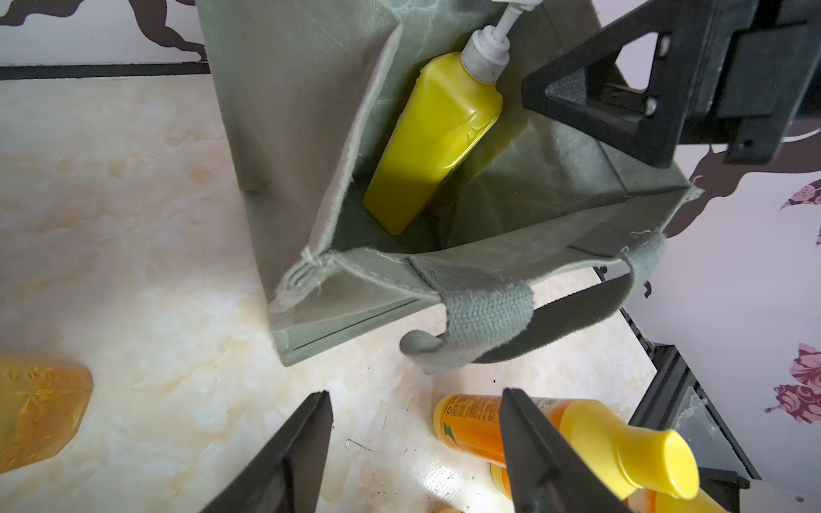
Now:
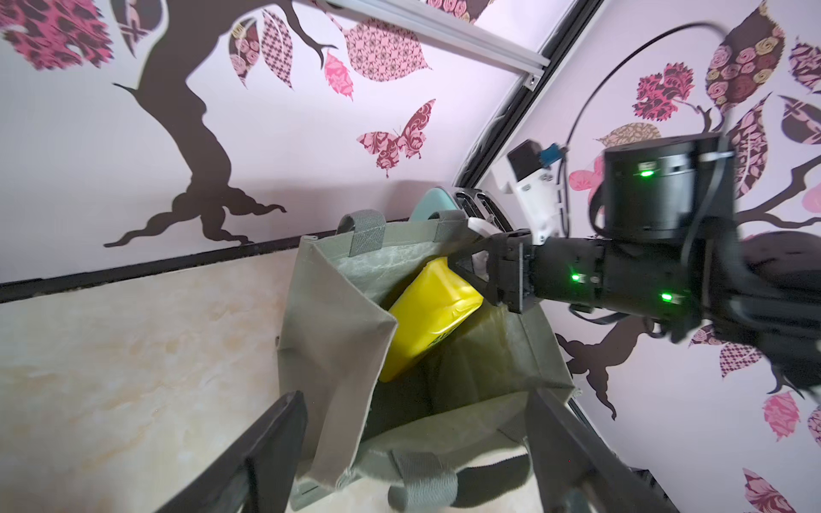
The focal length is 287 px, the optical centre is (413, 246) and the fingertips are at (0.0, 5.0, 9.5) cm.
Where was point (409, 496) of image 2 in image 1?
[451, 317]
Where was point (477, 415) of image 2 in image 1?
[527, 237]
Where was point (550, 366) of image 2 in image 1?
[641, 168]
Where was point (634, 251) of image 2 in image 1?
out of view
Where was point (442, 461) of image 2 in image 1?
[498, 275]
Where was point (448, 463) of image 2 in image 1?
[511, 276]
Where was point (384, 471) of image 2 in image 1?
[399, 276]
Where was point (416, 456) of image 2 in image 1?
[451, 269]
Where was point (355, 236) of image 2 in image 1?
out of view
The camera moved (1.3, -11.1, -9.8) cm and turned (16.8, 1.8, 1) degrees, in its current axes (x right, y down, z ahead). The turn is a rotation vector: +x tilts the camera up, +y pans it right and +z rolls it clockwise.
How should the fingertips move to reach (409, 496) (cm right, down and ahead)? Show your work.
Match in image 1: (451, 317)
Lens distortion: small, but non-square pixels can throw off triangulation
Depth ~ 19.8 cm
Right of the camera ~ -0.3 cm
Down from the camera ~ 16.2 cm
Offset = (right, down, depth) - fingertips = (-0.3, 16.2, 19.8) - (0.0, 5.0, 9.5) = (-0.3, 11.2, 10.3) cm
Would closing now pinch that exact spot? no
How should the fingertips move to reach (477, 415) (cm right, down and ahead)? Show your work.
Match in image 1: (527, 237)
Lens distortion: small, but non-square pixels can throw off triangulation
Depth ~ 28.3 cm
Right of the camera ~ 6.3 cm
Down from the camera ~ 15.6 cm
Offset = (right, down, depth) - fingertips = (6.3, 15.6, 28.3) - (0.0, 5.0, 9.5) = (6.3, 10.6, 18.8) cm
Would closing now pinch that exact spot? no
